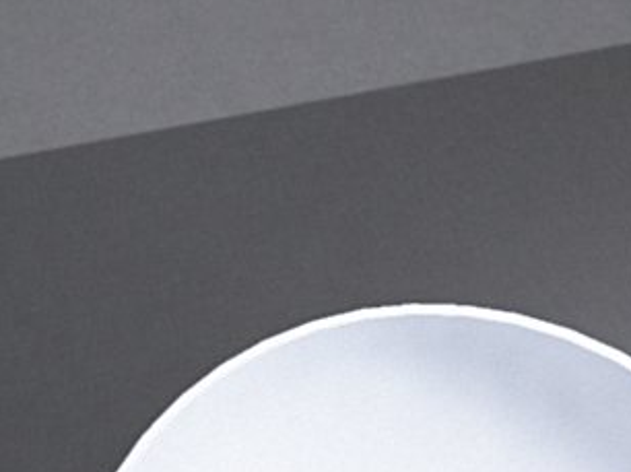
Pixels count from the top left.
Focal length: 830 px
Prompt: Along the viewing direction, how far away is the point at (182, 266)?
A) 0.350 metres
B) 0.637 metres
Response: A) 0.350 metres

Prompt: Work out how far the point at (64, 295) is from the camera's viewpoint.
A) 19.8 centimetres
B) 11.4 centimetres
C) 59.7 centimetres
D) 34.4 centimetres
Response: D) 34.4 centimetres

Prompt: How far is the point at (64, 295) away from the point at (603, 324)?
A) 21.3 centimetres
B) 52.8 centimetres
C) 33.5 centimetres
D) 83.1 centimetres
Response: A) 21.3 centimetres

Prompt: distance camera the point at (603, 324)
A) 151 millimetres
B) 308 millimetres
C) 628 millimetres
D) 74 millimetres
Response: B) 308 millimetres

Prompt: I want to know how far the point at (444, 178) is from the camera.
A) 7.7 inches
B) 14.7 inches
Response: B) 14.7 inches

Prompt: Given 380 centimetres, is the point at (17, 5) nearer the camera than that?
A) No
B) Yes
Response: B) Yes

